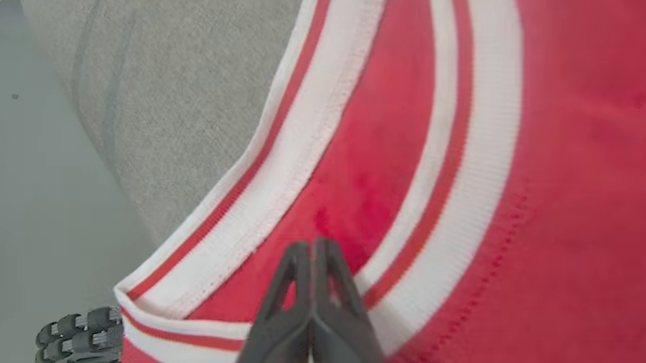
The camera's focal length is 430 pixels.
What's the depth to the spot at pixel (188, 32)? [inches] Around 7.7 inches.
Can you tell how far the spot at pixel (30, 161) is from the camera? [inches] That's 34.3 inches.
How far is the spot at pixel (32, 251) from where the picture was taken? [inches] Depth: 30.6 inches.
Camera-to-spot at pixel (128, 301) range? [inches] Maybe 5.9 inches.
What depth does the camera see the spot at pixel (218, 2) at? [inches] The depth is 7.5 inches.
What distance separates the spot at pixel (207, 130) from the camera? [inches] Close to 6.9 inches.
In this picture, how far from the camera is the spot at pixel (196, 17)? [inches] About 7.7 inches from the camera.
